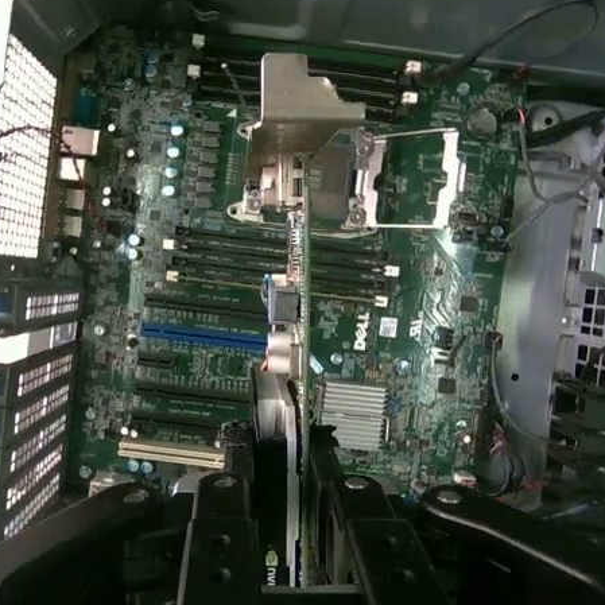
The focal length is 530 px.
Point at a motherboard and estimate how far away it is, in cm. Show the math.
Pixel: (175, 235)
Edge pixels: (63, 255), (500, 289)
Size in pixels = sqrt((500 - 63)^2 + (289 - 255)^2) = 438 px
Physical size: about 29.8 cm
Distance = focal length * physical size / size in pixels = 530 * 29.8 / 438 = 36.1 cm
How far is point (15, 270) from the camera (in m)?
0.293
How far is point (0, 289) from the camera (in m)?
0.257
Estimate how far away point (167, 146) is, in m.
0.362
